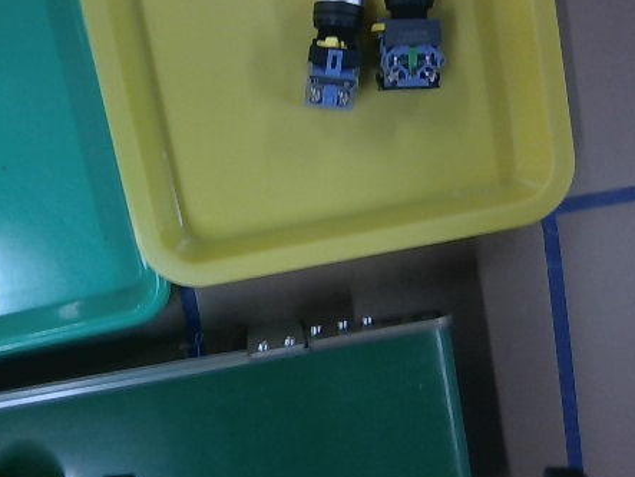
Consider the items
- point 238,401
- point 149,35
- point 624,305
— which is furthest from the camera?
point 624,305

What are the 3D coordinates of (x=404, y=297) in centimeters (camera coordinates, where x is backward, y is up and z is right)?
(-43.3, -3.8, 5.6)

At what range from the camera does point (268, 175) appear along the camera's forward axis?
416mm

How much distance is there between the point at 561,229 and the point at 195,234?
9.16 inches

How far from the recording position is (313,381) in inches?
14.39

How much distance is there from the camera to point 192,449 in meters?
0.367

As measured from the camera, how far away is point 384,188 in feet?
1.382

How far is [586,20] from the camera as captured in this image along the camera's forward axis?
1.370 feet

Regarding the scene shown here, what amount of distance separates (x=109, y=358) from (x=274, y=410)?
12.7cm

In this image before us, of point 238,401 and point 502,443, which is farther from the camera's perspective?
point 502,443

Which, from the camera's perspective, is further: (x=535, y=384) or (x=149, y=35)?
(x=535, y=384)

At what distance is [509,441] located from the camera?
451 millimetres

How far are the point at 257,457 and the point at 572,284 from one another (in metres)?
0.230

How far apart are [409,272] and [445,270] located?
0.023 m

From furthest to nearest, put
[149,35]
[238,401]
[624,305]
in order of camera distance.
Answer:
[624,305], [149,35], [238,401]

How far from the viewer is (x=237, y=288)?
1.396 feet

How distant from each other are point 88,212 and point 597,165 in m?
0.321

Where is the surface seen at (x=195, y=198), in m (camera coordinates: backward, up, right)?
(-0.414, 0.025, -0.076)

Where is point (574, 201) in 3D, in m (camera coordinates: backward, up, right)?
(-0.432, 0.024, 0.163)

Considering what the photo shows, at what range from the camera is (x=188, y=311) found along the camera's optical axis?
0.425m

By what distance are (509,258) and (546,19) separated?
0.146 metres

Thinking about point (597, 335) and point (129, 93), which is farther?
point (597, 335)

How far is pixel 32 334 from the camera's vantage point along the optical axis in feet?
1.304
